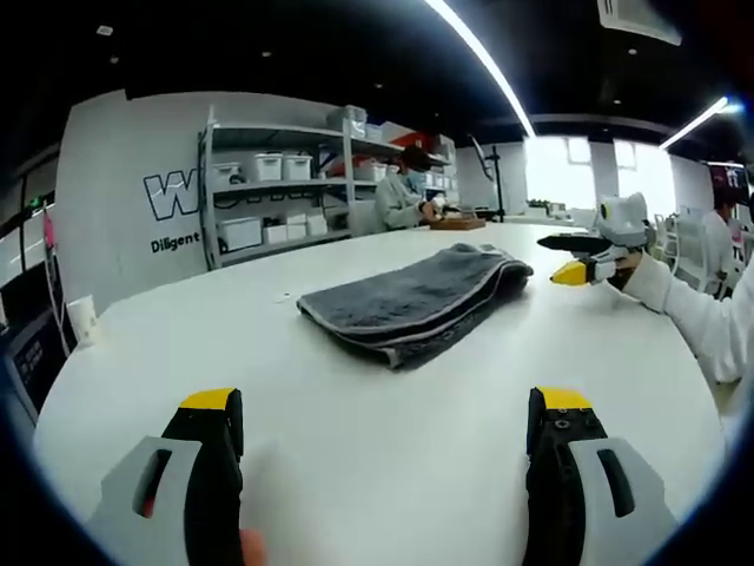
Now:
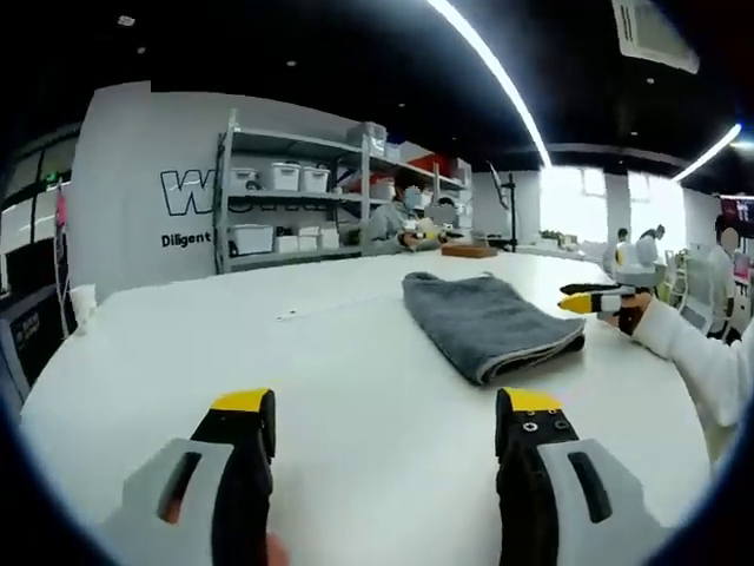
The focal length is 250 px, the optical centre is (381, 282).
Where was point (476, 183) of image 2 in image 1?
[460, 157]
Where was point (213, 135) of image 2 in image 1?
[193, 134]
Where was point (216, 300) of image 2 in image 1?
[210, 296]
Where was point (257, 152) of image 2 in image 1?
[238, 146]
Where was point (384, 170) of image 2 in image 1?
[366, 151]
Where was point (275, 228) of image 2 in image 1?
[262, 219]
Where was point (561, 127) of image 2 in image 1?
[543, 99]
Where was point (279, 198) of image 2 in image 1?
[264, 189]
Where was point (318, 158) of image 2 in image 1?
[300, 146]
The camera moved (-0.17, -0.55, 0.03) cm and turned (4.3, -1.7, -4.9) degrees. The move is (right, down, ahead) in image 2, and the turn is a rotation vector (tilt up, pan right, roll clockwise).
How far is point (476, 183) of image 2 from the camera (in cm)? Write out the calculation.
In image 1: (460, 157)
Lens distortion: too large to triangulate
Depth ~ 583.5 cm
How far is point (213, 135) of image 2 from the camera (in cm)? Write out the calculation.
In image 1: (193, 134)
Lens distortion: too large to triangulate
Depth ~ 184.1 cm
